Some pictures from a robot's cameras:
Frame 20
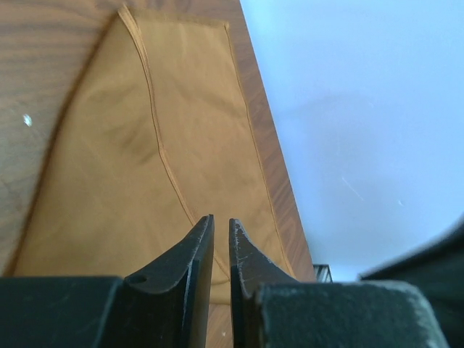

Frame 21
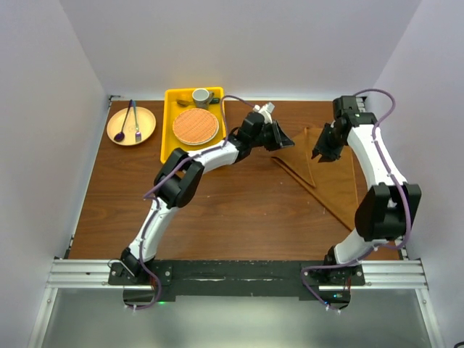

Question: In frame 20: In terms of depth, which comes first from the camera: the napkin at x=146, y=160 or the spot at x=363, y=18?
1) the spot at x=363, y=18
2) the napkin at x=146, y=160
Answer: 2

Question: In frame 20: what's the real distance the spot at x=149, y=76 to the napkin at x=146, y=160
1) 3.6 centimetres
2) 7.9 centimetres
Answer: 2

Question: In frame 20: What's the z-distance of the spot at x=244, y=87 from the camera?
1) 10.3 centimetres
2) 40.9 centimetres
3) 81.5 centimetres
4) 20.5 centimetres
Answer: 2

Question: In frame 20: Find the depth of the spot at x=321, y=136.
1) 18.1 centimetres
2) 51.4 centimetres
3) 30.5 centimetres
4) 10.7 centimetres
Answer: 2

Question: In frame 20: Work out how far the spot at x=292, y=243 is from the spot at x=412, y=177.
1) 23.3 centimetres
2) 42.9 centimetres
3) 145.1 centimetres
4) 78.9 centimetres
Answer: 1

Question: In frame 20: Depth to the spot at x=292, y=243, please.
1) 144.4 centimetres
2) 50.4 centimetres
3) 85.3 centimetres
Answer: 2

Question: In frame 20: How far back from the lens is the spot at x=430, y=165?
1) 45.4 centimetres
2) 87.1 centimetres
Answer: 1

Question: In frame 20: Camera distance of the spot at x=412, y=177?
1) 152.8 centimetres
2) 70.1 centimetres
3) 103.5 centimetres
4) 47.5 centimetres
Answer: 4

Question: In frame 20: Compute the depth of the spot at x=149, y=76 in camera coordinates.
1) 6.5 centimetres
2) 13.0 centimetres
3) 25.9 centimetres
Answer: 3

